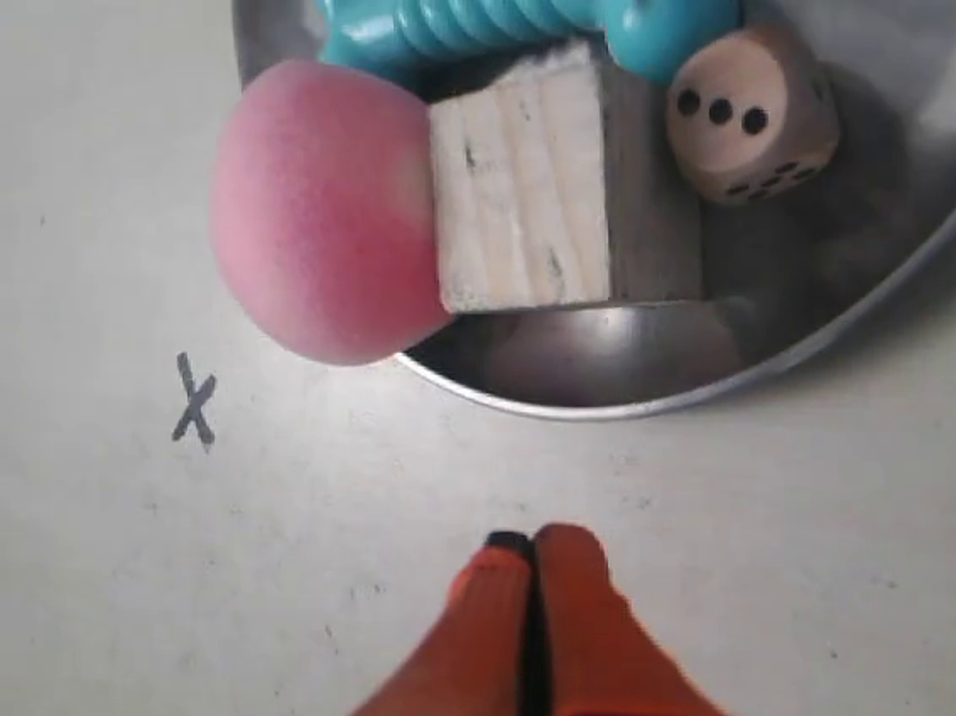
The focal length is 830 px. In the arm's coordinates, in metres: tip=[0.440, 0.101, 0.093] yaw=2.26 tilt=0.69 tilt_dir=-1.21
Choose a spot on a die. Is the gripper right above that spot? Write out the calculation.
Die: at (752, 122)
Going straight down, the gripper lands at: (802, 450)
Error right in the picture ≈ -0.007 m
Error up in the picture ≈ 0.075 m
Picture right, in the arm's axes = (cos(yaw), sin(yaw)) = (cos(2.26), sin(2.26)) = (-0.636, 0.772)
Picture up, in the arm's axes = (-sin(yaw), cos(yaw)) = (-0.772, -0.636)
Move = error right × picture right + error up × picture up = -0.007 × (-0.636, 0.772) + 0.075 × (-0.772, -0.636) = (-0.053, -0.053) m
Goal = tip + move = (0.440, 0.101) + (-0.053, -0.053) = (0.387, 0.048) m
Distance to move = √((-0.053)² + (-0.053)²) = 0.075 m
Lined up (within 0.02 m)? 0.075 ≥ 0.02, so no
